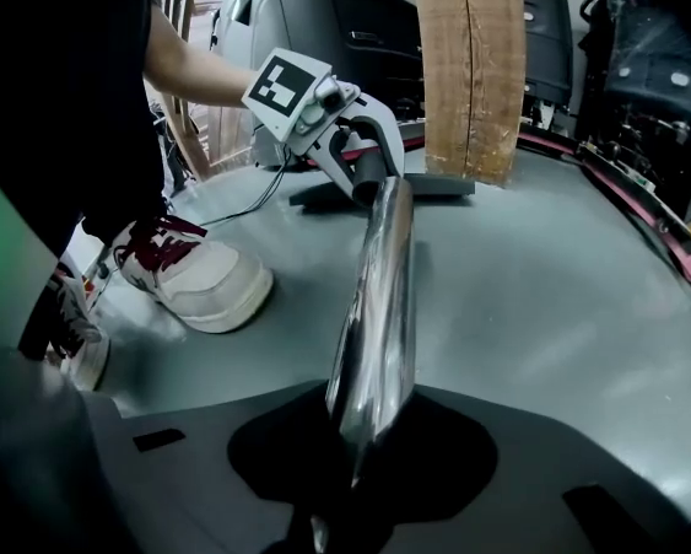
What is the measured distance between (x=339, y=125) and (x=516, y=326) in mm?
271

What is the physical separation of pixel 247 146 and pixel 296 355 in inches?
44.61

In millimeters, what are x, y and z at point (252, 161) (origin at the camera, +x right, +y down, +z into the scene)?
(-504, -614, 869)

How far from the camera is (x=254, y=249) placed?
250 millimetres

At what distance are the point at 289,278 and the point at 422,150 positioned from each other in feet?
1.603

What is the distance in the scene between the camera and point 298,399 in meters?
0.075

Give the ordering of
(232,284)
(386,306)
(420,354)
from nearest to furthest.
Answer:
1. (386,306)
2. (420,354)
3. (232,284)

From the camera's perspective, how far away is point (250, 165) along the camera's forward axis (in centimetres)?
87.6

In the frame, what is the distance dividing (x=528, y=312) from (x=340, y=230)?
0.216 meters

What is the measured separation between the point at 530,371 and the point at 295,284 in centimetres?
21.2

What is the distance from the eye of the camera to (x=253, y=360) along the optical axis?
0.137 m

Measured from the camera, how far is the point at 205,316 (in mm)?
144

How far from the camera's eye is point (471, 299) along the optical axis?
129 millimetres

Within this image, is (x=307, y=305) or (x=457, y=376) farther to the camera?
(x=307, y=305)

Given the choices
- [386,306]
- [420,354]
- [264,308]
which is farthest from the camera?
[264,308]

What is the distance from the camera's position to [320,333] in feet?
0.464

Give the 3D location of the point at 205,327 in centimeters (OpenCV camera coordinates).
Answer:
(-13.2, 4.5, 15.0)

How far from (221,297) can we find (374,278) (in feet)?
0.422

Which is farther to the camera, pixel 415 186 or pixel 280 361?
pixel 415 186

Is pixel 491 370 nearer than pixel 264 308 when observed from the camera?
Yes

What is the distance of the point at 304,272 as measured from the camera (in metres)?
0.194

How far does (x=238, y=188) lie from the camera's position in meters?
0.548

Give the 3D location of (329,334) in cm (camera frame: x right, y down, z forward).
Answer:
(-1.3, 4.4, 13.9)
